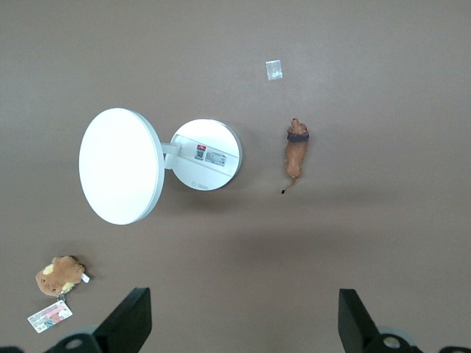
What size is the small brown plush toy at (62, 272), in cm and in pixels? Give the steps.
Real span ≈ 8.4 cm
Endpoints: (43, 292), (76, 260)
Apparent span = √((76 − 43)² + (292 − 260)²) = 46 px
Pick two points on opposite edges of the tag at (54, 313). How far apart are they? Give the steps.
Real span ≈ 8.2 cm
Endpoints: (32, 326), (67, 306)
Apparent span = √((67 − 32)² + (326 − 306)²) = 40 px
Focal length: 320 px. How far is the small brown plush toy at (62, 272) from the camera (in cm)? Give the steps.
Distance from the camera = focal length × real span / apparent span = 320 × 8.4 / 46 = 58.4 cm
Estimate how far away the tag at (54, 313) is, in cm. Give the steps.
Distance from the camera = focal length × real span / apparent span = 320 × 8.2 / 40 = 65.6 cm
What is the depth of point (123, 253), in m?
0.595
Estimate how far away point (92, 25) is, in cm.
53.4
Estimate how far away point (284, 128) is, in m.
0.539
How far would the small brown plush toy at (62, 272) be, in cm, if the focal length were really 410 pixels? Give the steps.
Distance from the camera = focal length × real span / apparent span = 410 × 8.4 / 46 = 74.9 cm
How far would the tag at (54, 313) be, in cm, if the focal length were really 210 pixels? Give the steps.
Distance from the camera = focal length × real span / apparent span = 210 × 8.2 / 40 = 43.0 cm
